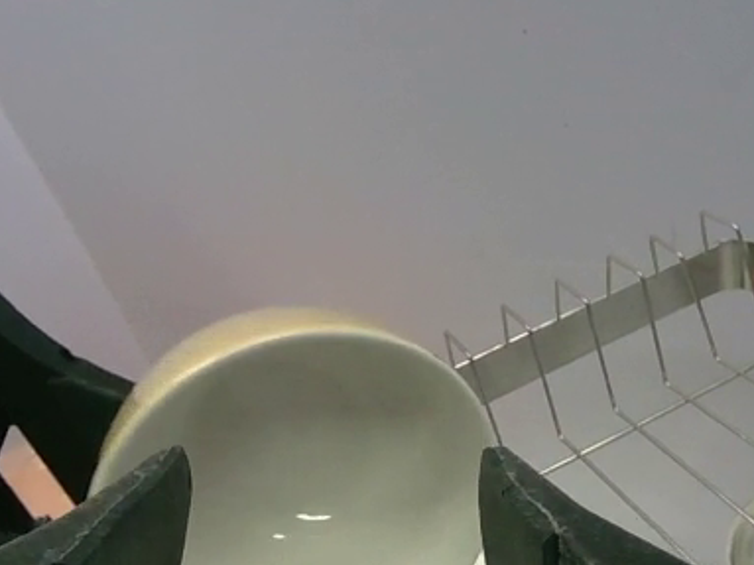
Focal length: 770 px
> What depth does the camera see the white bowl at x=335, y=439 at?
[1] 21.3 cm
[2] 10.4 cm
1
